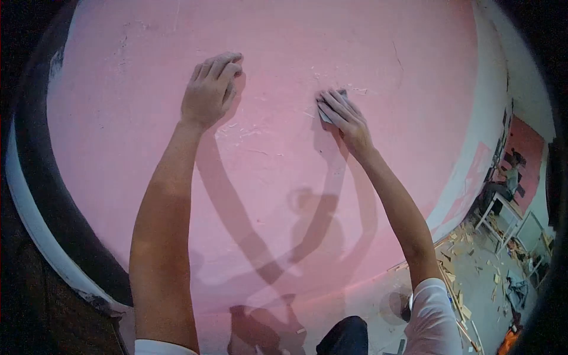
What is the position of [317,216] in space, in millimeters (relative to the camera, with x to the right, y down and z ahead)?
(112, 109, 600)

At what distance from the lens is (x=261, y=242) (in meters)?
0.605

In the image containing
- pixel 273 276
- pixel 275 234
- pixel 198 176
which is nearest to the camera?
pixel 198 176

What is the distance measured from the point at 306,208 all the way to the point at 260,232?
0.167m

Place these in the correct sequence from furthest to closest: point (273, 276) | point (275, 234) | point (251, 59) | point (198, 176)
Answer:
point (273, 276)
point (275, 234)
point (198, 176)
point (251, 59)

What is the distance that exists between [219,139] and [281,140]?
0.471 ft

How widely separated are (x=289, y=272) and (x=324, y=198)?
0.446 metres

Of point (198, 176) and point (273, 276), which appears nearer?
point (198, 176)

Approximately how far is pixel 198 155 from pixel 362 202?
575 mm

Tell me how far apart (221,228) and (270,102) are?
38.4cm

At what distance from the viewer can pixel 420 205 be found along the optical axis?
7.667 ft

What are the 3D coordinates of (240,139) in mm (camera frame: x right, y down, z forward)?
(-96, -100, 387)

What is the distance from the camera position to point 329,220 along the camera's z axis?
633 mm

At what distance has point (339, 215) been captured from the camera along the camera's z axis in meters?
0.638

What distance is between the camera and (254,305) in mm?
1001

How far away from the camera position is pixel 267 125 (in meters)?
0.387

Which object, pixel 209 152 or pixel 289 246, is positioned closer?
pixel 209 152

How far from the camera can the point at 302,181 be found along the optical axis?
497 millimetres

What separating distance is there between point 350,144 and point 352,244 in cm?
63.1

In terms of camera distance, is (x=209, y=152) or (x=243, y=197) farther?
(x=243, y=197)

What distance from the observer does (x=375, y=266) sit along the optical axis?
3.878ft

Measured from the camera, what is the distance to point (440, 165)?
1.912 metres

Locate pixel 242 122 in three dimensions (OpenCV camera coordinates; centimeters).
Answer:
(-9.0, -13.3, 36.8)
